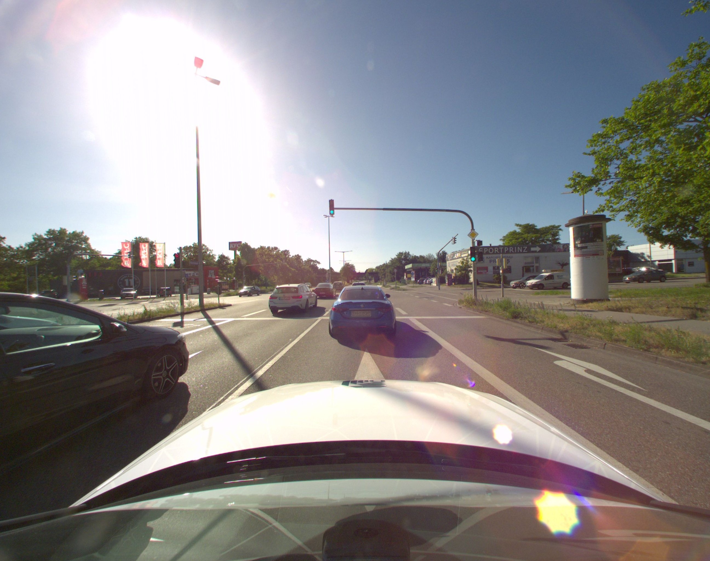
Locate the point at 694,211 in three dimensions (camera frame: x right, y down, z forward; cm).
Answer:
(1139, -226, 904)

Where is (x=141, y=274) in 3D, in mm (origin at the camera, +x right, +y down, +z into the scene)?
(-47594, -1038, 57807)

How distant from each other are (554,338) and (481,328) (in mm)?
1880

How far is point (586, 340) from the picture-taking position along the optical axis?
6395 millimetres

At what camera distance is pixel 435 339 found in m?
6.76

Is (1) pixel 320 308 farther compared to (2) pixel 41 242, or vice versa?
(2) pixel 41 242

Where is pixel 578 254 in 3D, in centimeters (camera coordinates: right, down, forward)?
(1044, -113, 1266)

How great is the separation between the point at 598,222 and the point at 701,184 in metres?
4.49

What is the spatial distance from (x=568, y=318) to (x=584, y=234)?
638cm

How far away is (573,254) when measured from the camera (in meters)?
13.0

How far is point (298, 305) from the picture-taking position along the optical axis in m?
12.4

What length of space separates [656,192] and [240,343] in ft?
74.0

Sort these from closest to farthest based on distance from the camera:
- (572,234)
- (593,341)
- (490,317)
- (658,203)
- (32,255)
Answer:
1. (593,341)
2. (490,317)
3. (572,234)
4. (658,203)
5. (32,255)

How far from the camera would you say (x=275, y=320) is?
1091 centimetres

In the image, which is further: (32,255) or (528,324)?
(32,255)

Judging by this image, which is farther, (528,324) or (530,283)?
(530,283)

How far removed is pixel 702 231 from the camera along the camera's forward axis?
28.0ft

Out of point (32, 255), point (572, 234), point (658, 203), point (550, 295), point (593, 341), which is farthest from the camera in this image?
point (32, 255)

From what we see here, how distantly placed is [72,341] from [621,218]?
78.2 ft

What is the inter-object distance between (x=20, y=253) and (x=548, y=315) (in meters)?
101

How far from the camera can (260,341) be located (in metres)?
6.89

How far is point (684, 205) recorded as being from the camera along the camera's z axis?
865 centimetres

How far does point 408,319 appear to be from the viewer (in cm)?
1038
